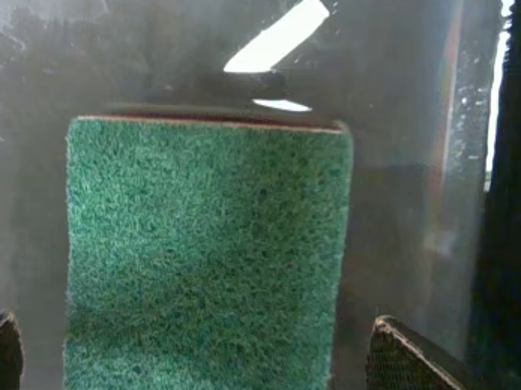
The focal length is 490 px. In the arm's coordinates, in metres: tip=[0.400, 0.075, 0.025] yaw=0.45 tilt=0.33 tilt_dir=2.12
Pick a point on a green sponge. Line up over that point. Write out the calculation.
Green sponge: at (204, 270)
Going straight down, the gripper lands at: (191, 343)
Offset right in the image ≈ 0.002 m
Offset up in the image ≈ 0.014 m
Image right, in the arm's axes = (cos(yaw), sin(yaw)) = (cos(0.45), sin(0.45)) = (0.900, 0.435)
Image up, in the arm's axes = (-sin(yaw), cos(yaw)) = (-0.435, 0.900)
Move = offset right × image right + offset up × image up = 0.002 × (0.900, 0.435) + 0.014 × (-0.435, 0.900) = (-0.004, 0.013) m
Target = tip + move = (0.400, 0.075) + (-0.004, 0.013) = (0.396, 0.088) m
Distance to move = √((-0.004)² + 0.013²) = 0.014 m
Lined up before the move (within 0.02 m)? 0.014 < 0.02, so yes
